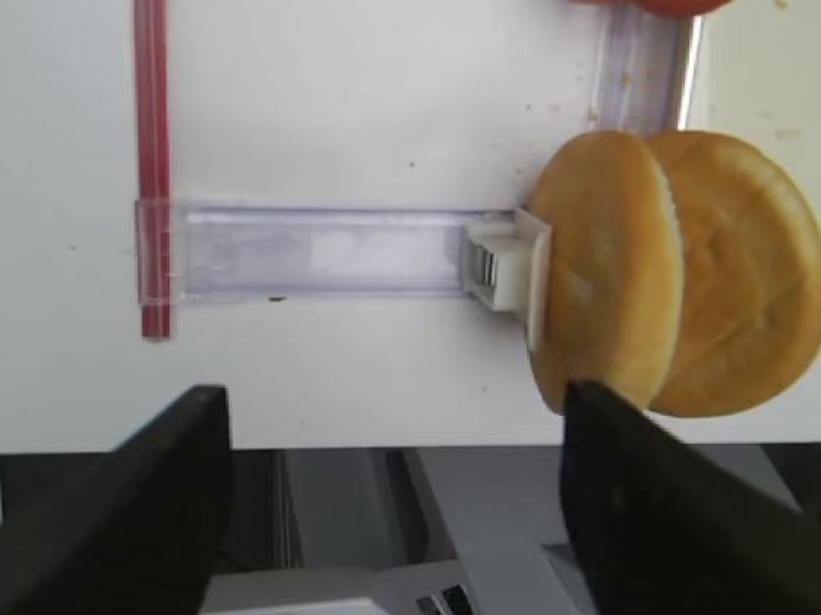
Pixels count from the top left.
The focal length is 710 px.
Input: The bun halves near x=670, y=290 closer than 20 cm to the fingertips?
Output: Yes.
